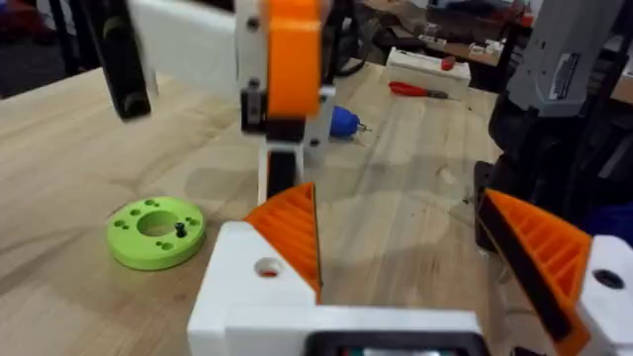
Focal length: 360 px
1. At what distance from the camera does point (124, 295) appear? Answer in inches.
Approximately 11.9 in.
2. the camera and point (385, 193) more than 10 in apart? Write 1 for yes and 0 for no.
1
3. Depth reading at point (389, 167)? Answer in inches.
About 20.7 in.
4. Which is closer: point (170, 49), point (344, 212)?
Looks like point (170, 49).
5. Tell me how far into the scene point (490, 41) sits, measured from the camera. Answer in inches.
The camera is 55.5 in from point (490, 41).
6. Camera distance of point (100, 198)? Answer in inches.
Approximately 15.4 in.
